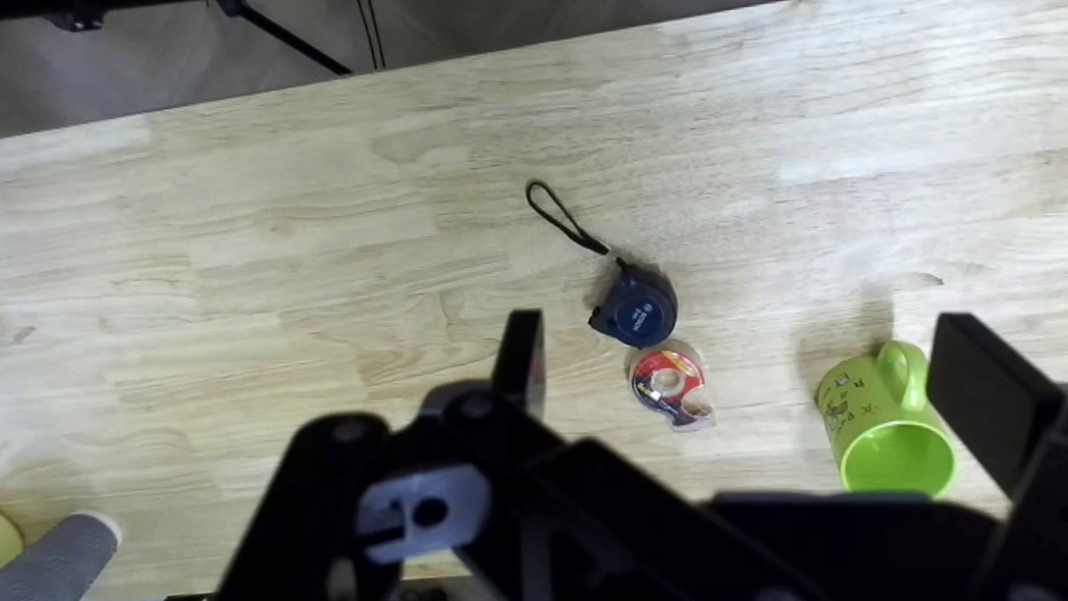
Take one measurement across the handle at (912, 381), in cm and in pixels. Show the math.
True span ≈ 5.4 cm
Edges: (892, 341), (925, 405)
Apparent span = √((925 - 892)² + (405 - 341)²) = 72 px
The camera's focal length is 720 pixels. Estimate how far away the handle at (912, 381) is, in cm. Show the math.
Depth = focal length × true span / apparent span = 720 × 5.4 / 72 = 54.0 cm
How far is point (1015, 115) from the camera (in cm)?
52.9
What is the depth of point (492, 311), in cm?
62.9
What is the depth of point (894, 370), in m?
0.57
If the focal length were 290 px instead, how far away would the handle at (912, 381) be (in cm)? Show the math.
Depth = focal length × true span / apparent span = 290 × 5.4 / 72 = 21.8 cm
